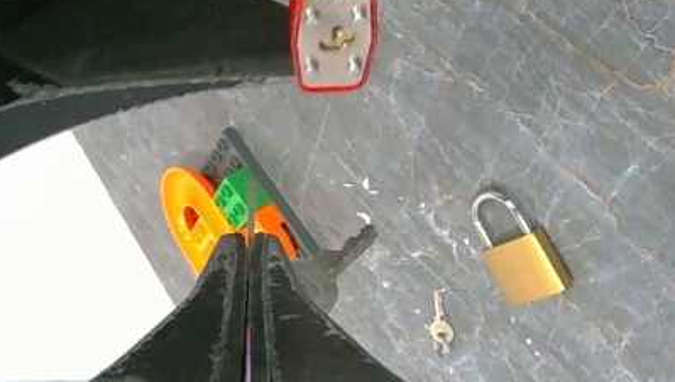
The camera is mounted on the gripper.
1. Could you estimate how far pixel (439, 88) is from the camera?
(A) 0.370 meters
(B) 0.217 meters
(A)
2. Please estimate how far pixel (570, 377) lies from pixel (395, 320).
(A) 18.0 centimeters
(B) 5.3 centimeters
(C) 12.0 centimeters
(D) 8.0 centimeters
(C)
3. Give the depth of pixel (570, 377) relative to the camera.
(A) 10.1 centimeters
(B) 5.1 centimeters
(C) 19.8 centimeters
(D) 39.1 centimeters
(D)
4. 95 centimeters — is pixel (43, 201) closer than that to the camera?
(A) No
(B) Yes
(B)
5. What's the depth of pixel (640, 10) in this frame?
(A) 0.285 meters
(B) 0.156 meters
(A)
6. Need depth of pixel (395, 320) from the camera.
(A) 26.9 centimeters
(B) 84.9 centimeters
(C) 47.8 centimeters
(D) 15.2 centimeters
(C)
